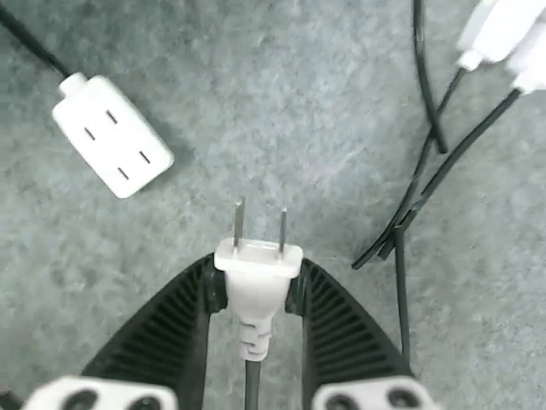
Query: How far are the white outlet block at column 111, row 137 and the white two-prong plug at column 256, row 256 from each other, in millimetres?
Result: About 96 millimetres, straight-line.
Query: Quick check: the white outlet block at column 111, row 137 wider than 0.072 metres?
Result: Nope.
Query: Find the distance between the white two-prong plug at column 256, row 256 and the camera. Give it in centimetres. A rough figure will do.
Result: I'd estimate 12 centimetres.
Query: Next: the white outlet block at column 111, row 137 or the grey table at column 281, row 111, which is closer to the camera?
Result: Should be the white outlet block.
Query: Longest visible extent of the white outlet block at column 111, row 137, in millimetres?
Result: Maybe 57 millimetres.
